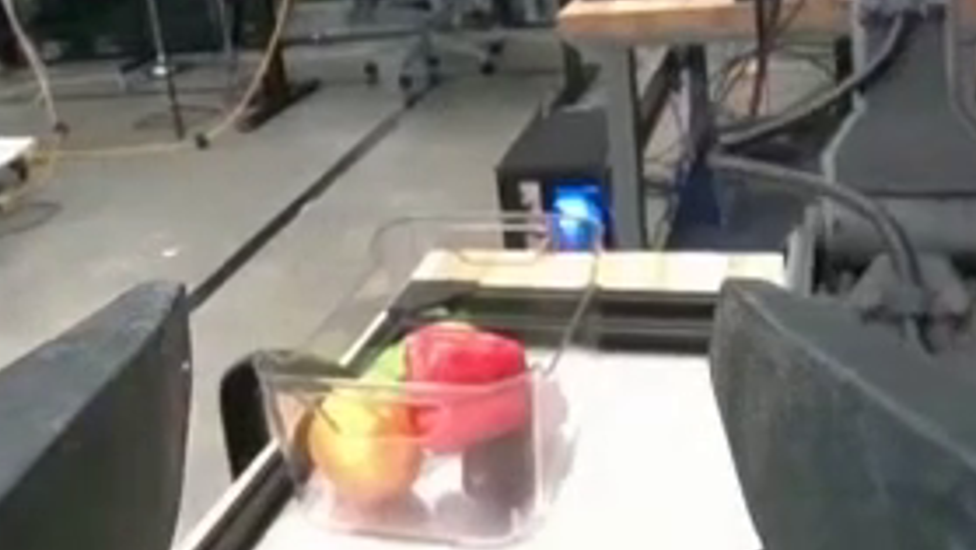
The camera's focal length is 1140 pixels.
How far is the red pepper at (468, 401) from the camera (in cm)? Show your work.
Real span ≈ 7.4 cm
Opposite edges: (468, 327), (468, 446)
Span in the image = 446 - 327 = 119 px
Distance from the camera = focal length * real span / span in the image = 1140 * 7.4 / 119 = 70.9 cm
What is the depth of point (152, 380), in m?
0.088
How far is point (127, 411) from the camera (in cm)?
8.3
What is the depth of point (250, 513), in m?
0.684
